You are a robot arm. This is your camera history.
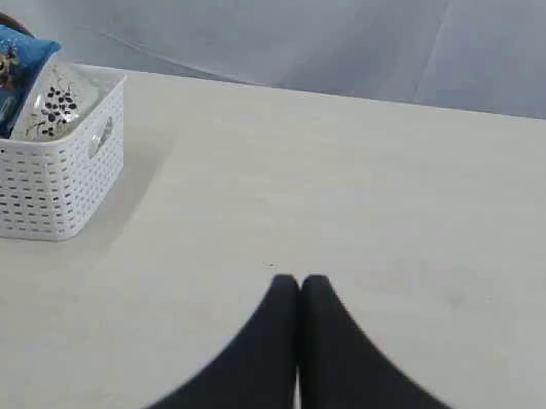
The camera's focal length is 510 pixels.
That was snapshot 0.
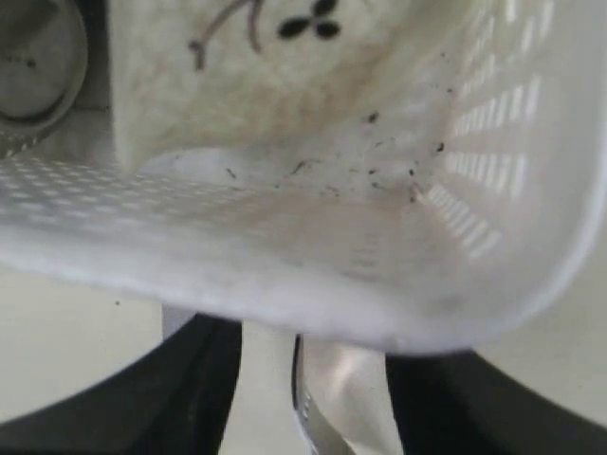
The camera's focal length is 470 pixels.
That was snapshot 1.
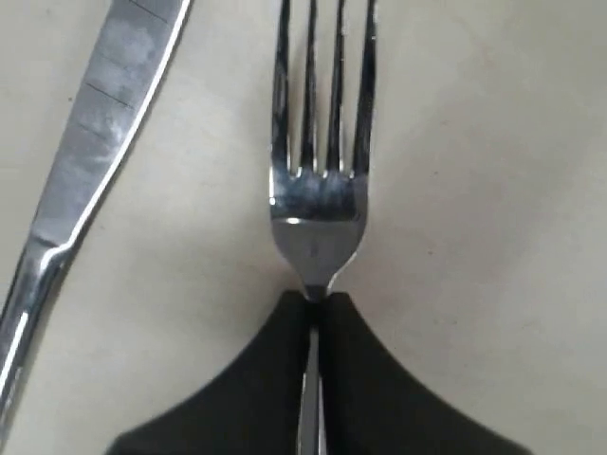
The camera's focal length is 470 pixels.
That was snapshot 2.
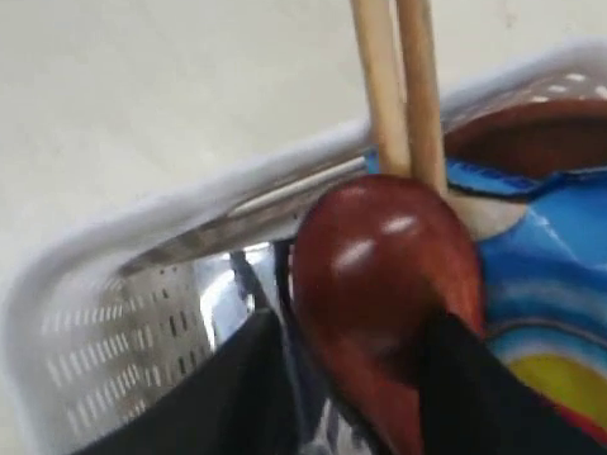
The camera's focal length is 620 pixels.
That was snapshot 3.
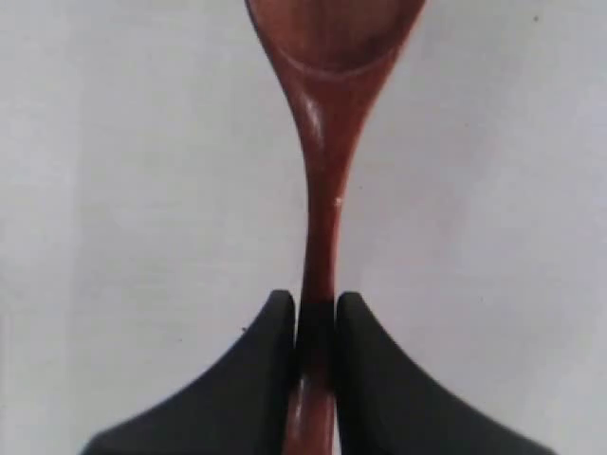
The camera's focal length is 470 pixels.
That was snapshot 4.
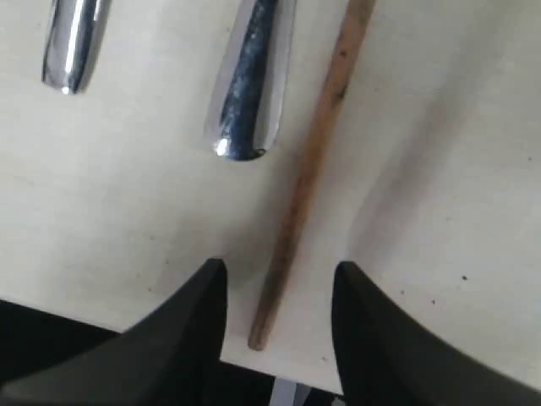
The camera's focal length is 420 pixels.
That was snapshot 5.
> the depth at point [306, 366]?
The camera is 0.147 metres from point [306, 366].
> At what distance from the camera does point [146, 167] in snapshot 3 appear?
Looks like 0.205 metres.
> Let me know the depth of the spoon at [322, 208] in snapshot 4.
It's about 0.112 metres away.
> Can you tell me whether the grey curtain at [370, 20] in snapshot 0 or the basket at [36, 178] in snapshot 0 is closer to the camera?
It's the basket.
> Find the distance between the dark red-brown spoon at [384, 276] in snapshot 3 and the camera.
I'd estimate 0.117 metres.
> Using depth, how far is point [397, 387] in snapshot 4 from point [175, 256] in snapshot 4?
Looks like 0.083 metres.
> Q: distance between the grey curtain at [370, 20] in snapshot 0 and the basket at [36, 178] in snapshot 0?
My estimate is 0.655 metres.
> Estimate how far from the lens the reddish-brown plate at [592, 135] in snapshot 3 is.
It's about 0.126 metres away.
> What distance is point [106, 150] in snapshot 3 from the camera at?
Point [106, 150] in snapshot 3 sits about 0.203 metres away.
